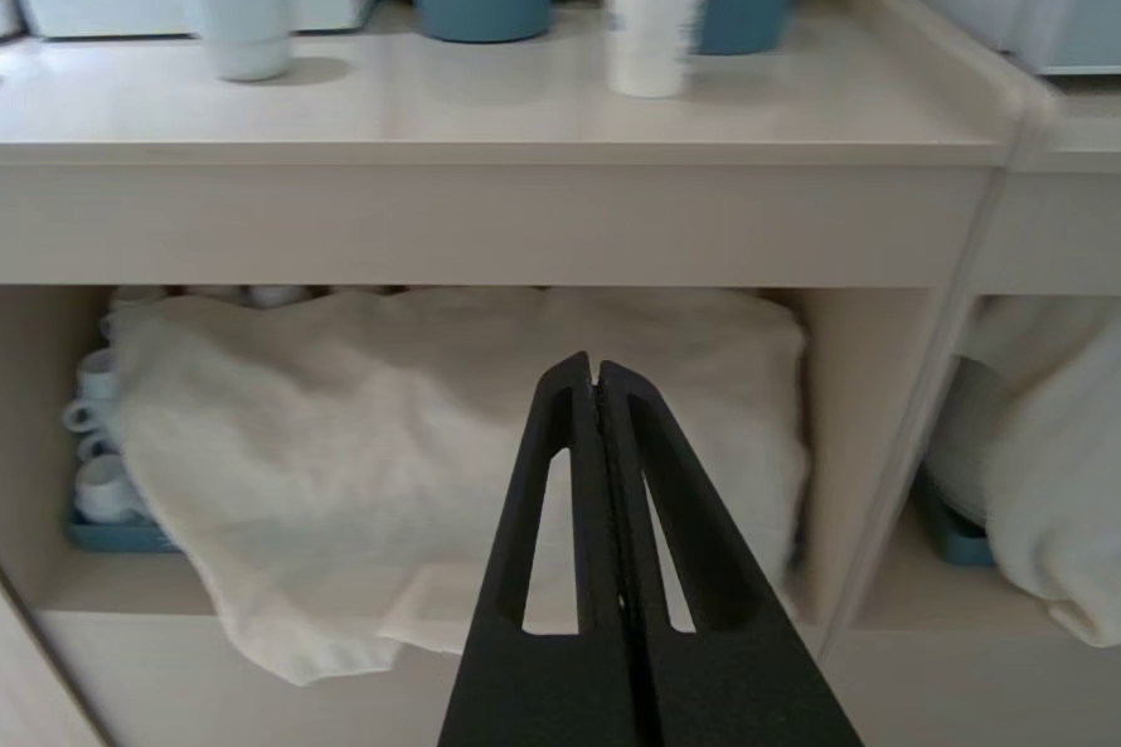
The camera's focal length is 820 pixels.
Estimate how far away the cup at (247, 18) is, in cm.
57.1
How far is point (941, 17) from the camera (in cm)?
63.2
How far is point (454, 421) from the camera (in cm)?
78.0
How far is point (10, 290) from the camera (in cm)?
79.9
